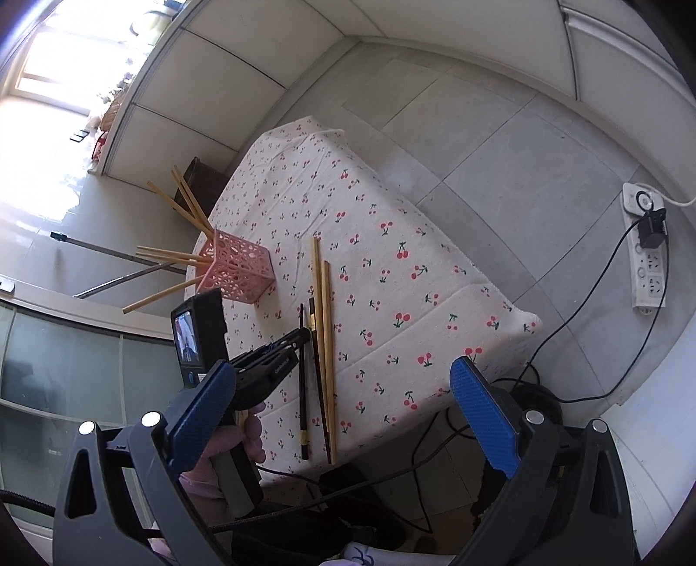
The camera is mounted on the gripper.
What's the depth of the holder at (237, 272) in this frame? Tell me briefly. Close to 350 mm.
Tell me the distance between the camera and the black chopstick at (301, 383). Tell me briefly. 305 mm or so.
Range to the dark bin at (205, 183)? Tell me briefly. Roughly 981 mm.
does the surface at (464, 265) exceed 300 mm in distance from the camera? nope
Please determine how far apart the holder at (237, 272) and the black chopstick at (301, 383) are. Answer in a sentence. The distance is about 172 mm.
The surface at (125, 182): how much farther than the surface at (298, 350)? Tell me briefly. Close to 628 mm.
